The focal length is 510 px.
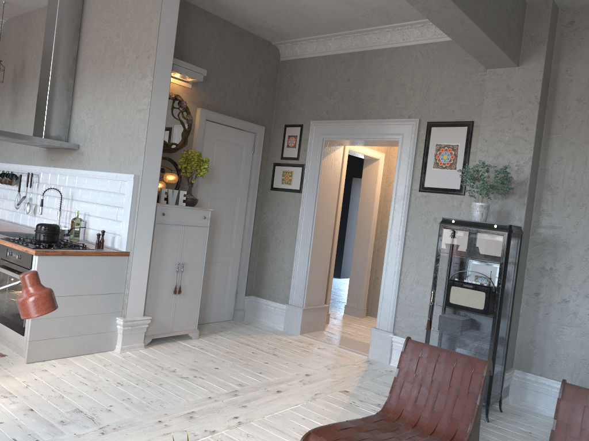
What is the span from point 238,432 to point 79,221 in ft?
8.71

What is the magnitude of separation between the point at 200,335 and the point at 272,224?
156 cm

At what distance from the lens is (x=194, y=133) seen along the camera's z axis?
5253 mm

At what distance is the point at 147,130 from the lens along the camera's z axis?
432 centimetres

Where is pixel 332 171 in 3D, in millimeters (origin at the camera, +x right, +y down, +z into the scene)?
(179, -561, 5810)

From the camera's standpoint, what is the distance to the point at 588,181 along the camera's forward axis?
13.1ft

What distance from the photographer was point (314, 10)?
16.0ft

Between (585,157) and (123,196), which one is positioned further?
(123,196)

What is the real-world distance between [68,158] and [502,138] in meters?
4.15

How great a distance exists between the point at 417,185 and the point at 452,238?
1027 millimetres

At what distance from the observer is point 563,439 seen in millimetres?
2382

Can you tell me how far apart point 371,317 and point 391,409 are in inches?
172

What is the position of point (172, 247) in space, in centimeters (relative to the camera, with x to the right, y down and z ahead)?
(-133, 25, 470)

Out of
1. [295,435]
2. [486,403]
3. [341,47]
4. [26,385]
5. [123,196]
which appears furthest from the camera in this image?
[341,47]

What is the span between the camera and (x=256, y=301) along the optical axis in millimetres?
6067

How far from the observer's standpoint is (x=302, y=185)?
19.0ft

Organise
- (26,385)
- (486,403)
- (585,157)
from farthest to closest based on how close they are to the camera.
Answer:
(585,157) → (486,403) → (26,385)

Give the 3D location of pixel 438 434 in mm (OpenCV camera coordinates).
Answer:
(634, 1113, 2645)

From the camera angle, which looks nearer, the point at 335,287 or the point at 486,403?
the point at 486,403

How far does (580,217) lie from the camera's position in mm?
4019

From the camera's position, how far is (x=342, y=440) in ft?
7.65

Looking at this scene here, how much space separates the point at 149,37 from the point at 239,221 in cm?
224

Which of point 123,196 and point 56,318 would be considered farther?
point 123,196
